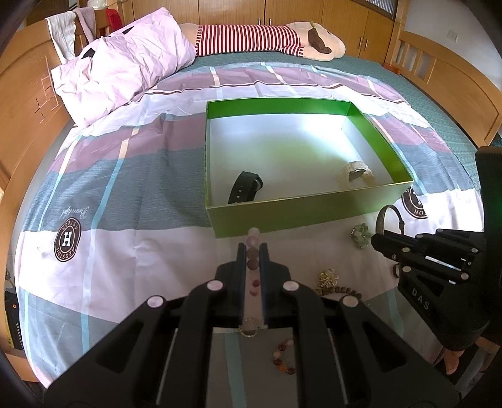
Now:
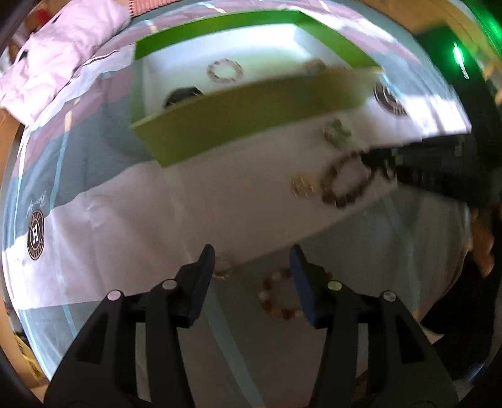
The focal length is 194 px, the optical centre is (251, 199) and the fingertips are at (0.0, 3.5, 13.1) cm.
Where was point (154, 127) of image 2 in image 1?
[222, 211]
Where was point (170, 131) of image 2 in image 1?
[235, 218]
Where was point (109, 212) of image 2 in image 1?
[157, 258]
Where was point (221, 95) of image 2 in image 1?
[280, 201]
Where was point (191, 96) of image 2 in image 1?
[254, 183]
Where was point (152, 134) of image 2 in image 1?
[218, 215]
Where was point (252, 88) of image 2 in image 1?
[304, 198]
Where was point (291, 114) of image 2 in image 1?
[330, 216]
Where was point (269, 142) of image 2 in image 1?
[307, 237]
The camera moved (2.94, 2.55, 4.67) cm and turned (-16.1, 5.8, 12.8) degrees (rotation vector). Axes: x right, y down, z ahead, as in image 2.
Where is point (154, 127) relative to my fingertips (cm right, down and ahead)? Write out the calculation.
Match in image 1: (222, 211)
Lens distortion: too large to triangulate
Depth by eye ≈ 12.8 cm
Right of the camera ≈ -7.4 cm
Down from the camera ≈ -5.6 cm
Offset = (right, down, depth) - fingertips = (-7.4, -5.6, 12.8) - (0.0, 3.5, 13.1) = (-7.4, -9.1, -0.3) cm
Between the fingers? no
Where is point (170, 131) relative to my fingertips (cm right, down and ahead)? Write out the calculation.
Match in image 1: (235, 218)
Lens distortion: too large to triangulate
Depth by eye ≈ 14.2 cm
Right of the camera ≈ -6.6 cm
Down from the camera ≈ -5.6 cm
Offset = (right, down, depth) - fingertips = (-6.6, -5.6, 14.2) - (0.0, 3.5, 13.1) = (-6.6, -9.1, 1.1) cm
Between the fingers? no
